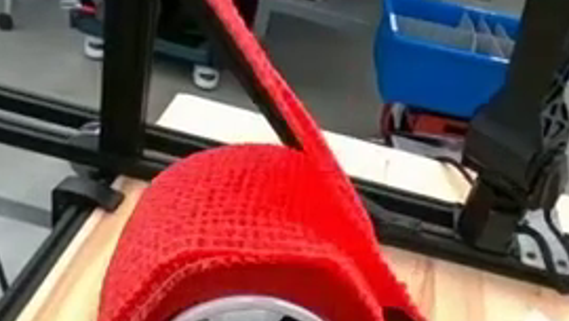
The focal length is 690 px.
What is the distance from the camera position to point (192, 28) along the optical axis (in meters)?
2.706

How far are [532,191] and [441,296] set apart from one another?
0.125 meters

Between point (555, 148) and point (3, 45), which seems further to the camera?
point (3, 45)

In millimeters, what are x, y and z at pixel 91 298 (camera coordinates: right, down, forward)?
(-150, 108, 525)

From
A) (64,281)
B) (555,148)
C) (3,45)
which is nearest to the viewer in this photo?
(64,281)

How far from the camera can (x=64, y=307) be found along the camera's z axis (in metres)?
0.511

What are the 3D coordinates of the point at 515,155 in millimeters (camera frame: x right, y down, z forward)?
(199, -4, 588)

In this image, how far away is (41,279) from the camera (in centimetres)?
53.0

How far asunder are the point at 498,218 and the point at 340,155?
0.662 feet

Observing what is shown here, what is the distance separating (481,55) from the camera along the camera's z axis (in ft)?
6.597

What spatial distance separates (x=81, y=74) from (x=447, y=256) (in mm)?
2125

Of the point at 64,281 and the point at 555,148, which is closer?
the point at 64,281

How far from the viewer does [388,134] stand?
2319mm

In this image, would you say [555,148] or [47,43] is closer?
[555,148]

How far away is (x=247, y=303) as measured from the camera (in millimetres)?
89

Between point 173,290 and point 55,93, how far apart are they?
2.439 m

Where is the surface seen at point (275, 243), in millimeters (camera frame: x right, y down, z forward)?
(-1, 11, 92)

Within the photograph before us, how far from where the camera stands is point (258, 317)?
0.091m

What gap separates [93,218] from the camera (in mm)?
605

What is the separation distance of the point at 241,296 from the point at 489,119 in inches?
21.40

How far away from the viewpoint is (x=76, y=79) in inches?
98.22

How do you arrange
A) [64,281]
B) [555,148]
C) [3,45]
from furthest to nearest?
[3,45]
[555,148]
[64,281]

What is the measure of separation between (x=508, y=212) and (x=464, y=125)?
1.572 m
